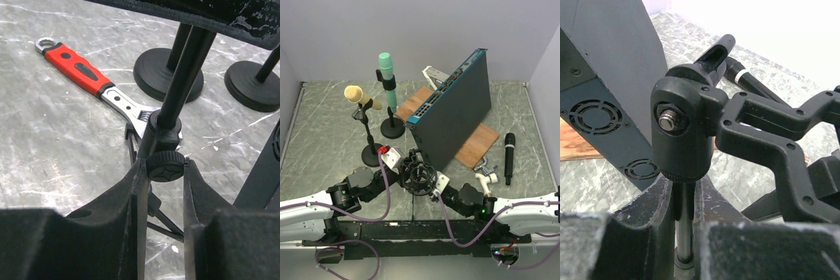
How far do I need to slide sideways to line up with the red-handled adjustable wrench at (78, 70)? 5.0in to the left, approximately.
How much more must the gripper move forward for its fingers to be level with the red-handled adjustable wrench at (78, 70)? Around 8.1in to go.
